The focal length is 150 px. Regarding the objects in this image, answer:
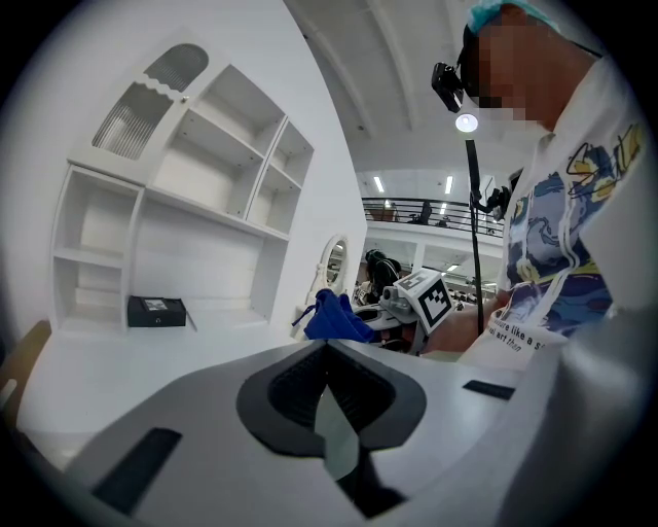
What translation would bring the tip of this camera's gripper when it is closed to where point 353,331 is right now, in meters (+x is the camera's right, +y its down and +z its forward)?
(0.023, 0.027, 0.066)

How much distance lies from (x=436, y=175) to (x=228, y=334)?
6.247 meters

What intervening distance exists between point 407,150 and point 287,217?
17.524 feet

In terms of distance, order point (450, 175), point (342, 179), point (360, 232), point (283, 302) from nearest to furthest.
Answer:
1. point (283, 302)
2. point (342, 179)
3. point (360, 232)
4. point (450, 175)

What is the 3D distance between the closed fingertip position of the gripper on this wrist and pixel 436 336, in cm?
20.8

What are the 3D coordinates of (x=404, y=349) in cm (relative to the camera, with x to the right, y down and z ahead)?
(11.5, 12.6, 20.0)

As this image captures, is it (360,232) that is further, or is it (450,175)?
(450,175)

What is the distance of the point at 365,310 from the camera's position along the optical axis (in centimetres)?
26.1

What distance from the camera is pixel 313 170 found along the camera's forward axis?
1.276 meters

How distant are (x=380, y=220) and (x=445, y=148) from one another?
3133 millimetres

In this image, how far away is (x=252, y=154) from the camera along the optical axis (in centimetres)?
58.7

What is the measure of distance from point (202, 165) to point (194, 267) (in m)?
0.513

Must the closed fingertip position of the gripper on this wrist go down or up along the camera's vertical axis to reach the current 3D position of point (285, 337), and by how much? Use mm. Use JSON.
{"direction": "down", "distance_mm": 333}

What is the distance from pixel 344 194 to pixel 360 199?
53.2cm

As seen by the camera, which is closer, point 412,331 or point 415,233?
point 412,331

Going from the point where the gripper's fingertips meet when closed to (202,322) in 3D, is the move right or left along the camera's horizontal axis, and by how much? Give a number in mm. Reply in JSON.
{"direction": "left", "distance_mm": 607}

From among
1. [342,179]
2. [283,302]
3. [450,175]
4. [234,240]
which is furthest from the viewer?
[450,175]

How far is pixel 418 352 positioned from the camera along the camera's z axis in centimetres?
18.4

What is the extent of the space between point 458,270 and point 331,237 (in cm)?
477.7

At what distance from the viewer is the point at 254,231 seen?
764 millimetres

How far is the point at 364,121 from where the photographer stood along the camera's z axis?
3614 mm

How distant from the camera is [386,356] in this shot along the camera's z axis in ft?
0.251

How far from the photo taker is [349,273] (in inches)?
89.62

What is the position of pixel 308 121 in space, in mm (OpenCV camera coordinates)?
(-157, -1254, 1077)

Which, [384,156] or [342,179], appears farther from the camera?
[384,156]

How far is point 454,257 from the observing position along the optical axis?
399.9 centimetres

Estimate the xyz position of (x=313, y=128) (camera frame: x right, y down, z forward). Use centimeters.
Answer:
(-12.5, -123.8, 114.0)
